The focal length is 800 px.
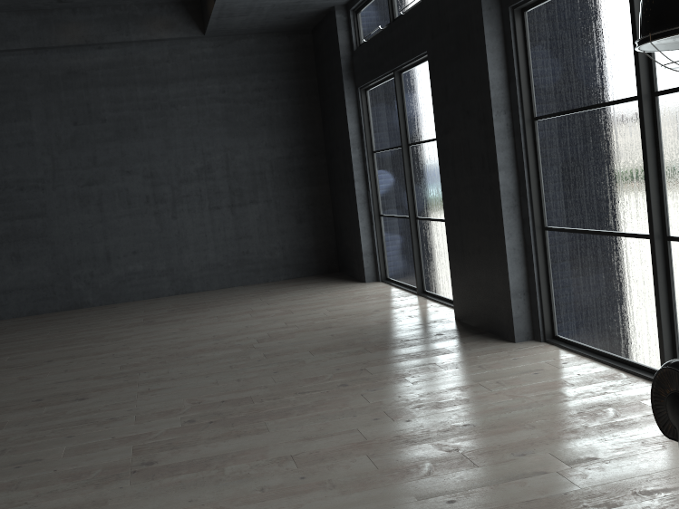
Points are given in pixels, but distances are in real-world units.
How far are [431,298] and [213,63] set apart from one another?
5.40 m

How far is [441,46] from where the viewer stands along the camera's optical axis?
724 cm

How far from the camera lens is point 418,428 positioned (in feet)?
15.5

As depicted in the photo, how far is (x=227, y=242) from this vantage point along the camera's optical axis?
1235cm

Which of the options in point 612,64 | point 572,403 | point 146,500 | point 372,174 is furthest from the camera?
point 372,174

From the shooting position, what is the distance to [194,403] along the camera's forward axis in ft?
19.2

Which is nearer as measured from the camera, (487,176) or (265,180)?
(487,176)

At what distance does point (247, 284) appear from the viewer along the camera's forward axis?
1246 centimetres

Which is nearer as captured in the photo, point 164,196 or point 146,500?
point 146,500

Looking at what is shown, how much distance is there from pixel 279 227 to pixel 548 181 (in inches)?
267

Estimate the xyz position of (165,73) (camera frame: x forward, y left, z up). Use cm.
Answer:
(1196, 260, 270)

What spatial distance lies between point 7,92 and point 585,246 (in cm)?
895

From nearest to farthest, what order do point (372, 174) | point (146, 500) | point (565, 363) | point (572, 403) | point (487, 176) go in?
point (146, 500)
point (572, 403)
point (565, 363)
point (487, 176)
point (372, 174)

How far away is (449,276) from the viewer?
868 cm

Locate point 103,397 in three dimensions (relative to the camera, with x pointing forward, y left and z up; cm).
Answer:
(636, 185, -112)

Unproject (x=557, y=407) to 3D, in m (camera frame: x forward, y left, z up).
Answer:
(4.81, -1.30, -0.91)

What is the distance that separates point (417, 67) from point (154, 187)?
197 inches

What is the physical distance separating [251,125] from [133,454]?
810cm

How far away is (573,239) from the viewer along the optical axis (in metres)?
5.97

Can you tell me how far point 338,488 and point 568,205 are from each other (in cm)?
304

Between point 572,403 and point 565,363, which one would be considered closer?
point 572,403

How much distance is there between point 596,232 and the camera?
5.61 m

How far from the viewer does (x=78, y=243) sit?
11.9m
